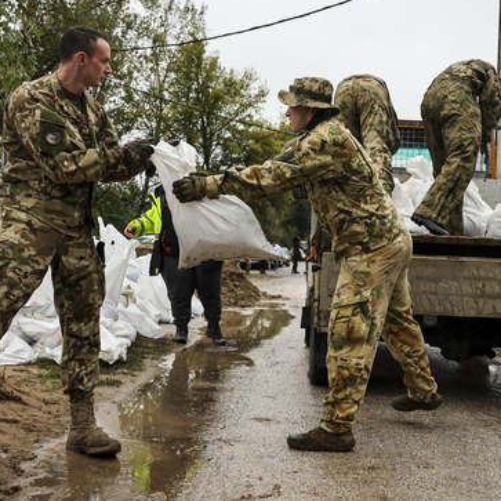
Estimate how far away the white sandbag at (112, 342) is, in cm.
636.5
